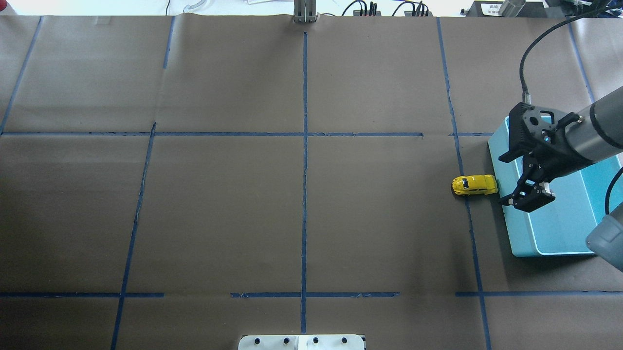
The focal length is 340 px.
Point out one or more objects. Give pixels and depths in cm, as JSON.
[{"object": "yellow beetle toy car", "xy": [467, 184], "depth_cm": 81.1}, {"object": "aluminium frame post", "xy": [304, 10], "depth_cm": 99.3}]
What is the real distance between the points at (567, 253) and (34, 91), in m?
1.42
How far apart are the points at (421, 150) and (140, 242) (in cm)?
72.5
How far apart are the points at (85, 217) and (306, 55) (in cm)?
71.3
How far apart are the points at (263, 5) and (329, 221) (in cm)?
83.4
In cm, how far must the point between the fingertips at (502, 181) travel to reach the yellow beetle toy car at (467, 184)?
16.3
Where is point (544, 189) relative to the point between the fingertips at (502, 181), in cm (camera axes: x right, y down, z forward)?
0.1, 1.1, -11.9
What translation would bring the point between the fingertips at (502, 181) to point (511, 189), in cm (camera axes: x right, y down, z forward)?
9.6, 2.1, 13.3
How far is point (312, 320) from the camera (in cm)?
73.7
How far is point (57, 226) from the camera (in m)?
0.80
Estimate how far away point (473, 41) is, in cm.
101.8
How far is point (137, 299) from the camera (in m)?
0.75
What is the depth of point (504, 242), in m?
0.80
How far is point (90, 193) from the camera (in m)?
0.83
